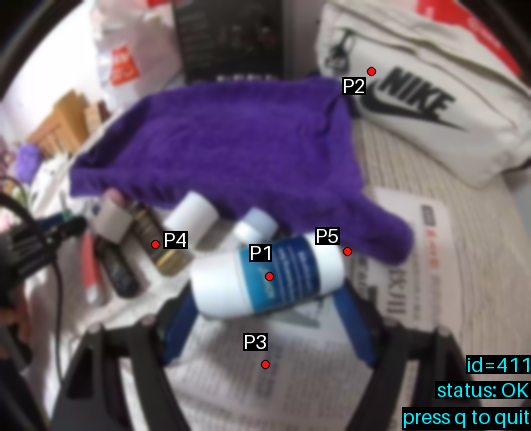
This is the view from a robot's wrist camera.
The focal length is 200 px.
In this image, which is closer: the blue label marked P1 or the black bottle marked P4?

blue label

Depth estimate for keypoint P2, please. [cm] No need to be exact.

17

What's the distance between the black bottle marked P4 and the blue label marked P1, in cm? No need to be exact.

10

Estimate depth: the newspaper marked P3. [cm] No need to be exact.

10

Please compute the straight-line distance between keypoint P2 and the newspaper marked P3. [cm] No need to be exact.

31

